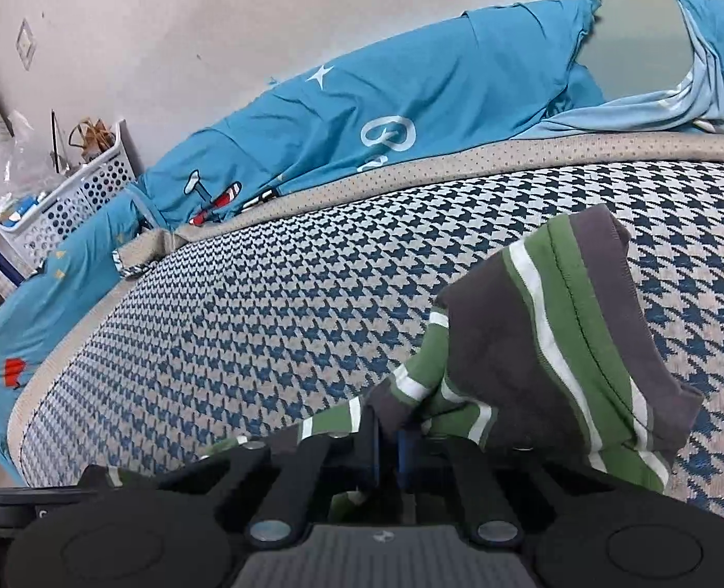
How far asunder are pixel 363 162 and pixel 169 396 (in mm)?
345

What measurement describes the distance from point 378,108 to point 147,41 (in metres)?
0.567

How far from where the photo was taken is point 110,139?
2.473 feet

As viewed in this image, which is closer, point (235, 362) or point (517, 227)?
point (517, 227)

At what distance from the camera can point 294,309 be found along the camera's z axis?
33.9 centimetres

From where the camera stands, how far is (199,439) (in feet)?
0.857

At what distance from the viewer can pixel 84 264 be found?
1.980 ft

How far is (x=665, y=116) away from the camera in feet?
0.815

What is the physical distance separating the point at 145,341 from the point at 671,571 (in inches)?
20.61

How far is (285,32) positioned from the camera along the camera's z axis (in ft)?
1.606

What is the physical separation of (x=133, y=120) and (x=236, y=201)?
460mm

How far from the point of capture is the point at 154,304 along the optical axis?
51.2cm

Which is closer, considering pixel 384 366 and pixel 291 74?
pixel 384 366

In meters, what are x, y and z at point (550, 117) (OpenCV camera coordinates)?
(0.185, -0.182, 0.328)

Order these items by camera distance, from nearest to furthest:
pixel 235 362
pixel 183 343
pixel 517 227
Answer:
pixel 517 227, pixel 235 362, pixel 183 343

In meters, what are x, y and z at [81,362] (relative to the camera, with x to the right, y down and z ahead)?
(-0.447, 0.096, 0.487)

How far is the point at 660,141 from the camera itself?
25.8cm

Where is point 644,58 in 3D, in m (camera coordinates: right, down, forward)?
(0.267, -0.240, 0.248)

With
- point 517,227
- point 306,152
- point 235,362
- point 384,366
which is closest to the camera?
point 384,366

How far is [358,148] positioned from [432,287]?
26.6 centimetres

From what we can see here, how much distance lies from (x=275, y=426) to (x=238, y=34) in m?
0.608

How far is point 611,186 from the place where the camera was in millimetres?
263

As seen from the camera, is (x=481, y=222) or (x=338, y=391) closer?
(x=338, y=391)
